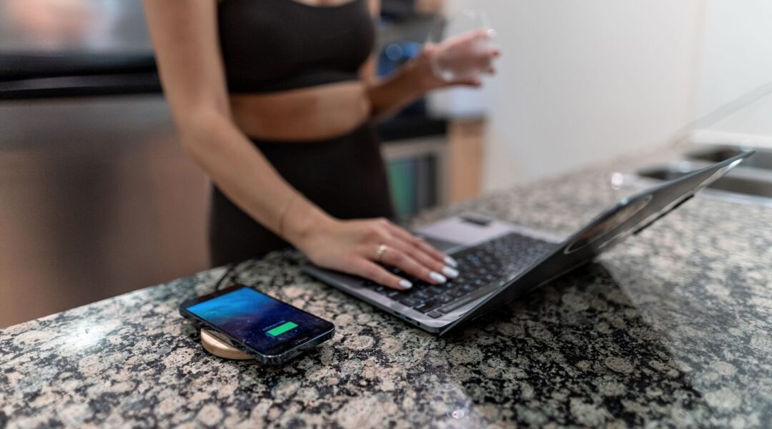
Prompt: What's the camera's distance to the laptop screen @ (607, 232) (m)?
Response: 0.576 metres

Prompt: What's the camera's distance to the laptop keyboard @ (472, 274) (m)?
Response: 0.643 metres

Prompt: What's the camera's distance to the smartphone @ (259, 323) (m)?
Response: 0.531 metres

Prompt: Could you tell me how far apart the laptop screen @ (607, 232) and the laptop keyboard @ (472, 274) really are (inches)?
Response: 5.2 inches

